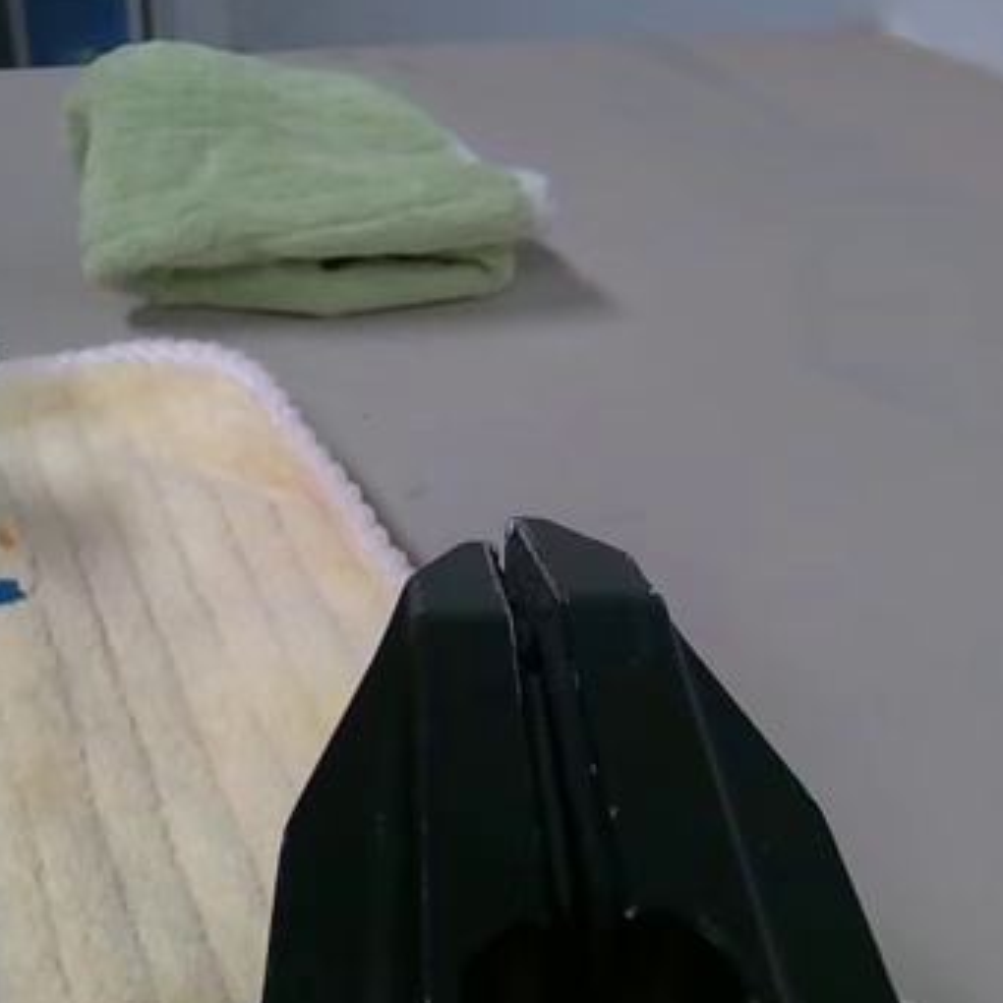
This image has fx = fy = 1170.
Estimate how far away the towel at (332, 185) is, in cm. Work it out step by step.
Actual size ≈ 16.8 cm
Edges: (74, 169), (542, 198)
Size in the image = √((542 - 74)² + (198 - 169)²) = 469 px
Distance = focal length · actual size / size in the image = 1170 · 16.8 / 469 = 41.9 cm
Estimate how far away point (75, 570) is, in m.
0.27
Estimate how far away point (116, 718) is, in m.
0.24
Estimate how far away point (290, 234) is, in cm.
38.4
